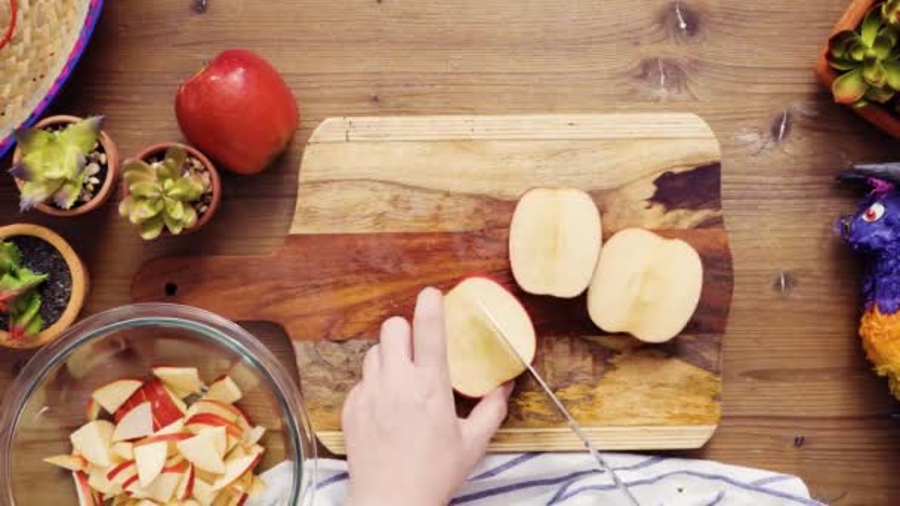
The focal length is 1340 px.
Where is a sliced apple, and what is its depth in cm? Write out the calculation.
Location: (646, 286)
Edge pixels: (589, 312), (700, 261)
Apparent span = sqrt((700 - 589)^2 + (312 - 261)^2) = 122 px
Physical span: about 8.3 cm
Distance from the camera = focal length * physical span / apparent span = 1340 * 8.3 / 122 = 91.2 cm
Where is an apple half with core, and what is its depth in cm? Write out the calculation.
Location: (484, 338)
Edge pixels: (483, 278), (486, 394)
Apparent span = sqrt((486 - 483)^2 + (394 - 278)^2) = 116 px
Physical span: about 7.8 cm
Distance from the camera = focal length * physical span / apparent span = 1340 * 7.8 / 116 = 90.1 cm
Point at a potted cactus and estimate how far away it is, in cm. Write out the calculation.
Location: (65, 166)
Edge pixels: (15, 179), (117, 150)
Apparent span = sqrt((117 - 15)^2 + (179 - 150)^2) = 106 px
Physical span: about 6.9 cm
Distance from the camera = focal length * physical span / apparent span = 1340 * 6.9 / 106 = 87.2 cm
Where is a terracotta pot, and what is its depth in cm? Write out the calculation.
Location: (102, 190)
Edge pixels: (56, 116), (96, 207)
Apparent span = sqrt((96 - 56)^2 + (207 - 116)^2) = 99 px
Physical span: about 6.7 cm
Distance from the camera = focal length * physical span / apparent span = 1340 * 6.7 / 99 = 90.7 cm
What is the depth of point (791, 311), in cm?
95.6
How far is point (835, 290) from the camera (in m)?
0.956
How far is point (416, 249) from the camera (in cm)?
93.0
